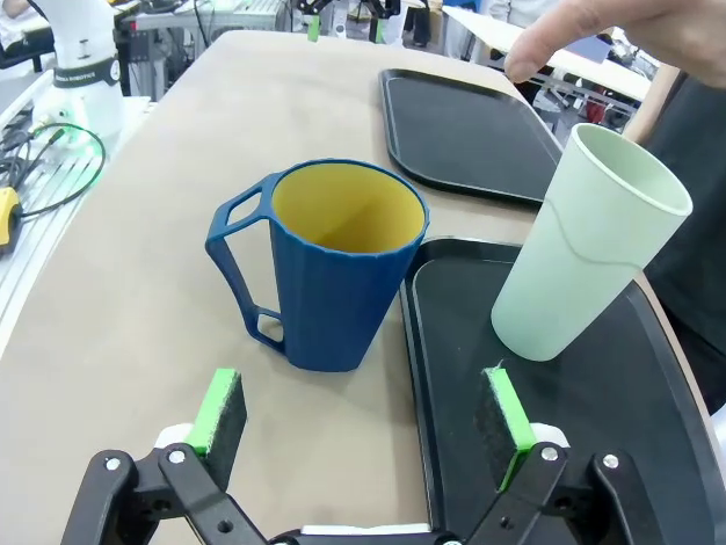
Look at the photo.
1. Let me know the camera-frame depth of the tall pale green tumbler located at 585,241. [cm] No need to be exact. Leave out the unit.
21
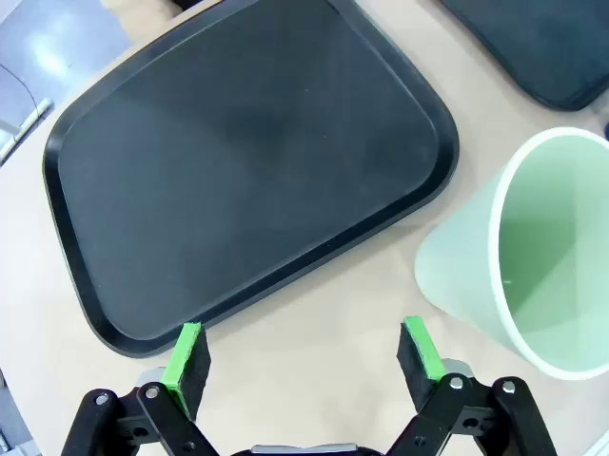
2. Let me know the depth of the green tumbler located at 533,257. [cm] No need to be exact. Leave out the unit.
18
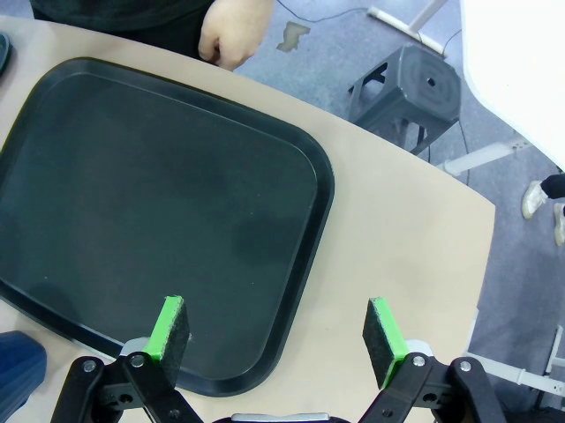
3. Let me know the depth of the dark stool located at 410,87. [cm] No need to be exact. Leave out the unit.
89
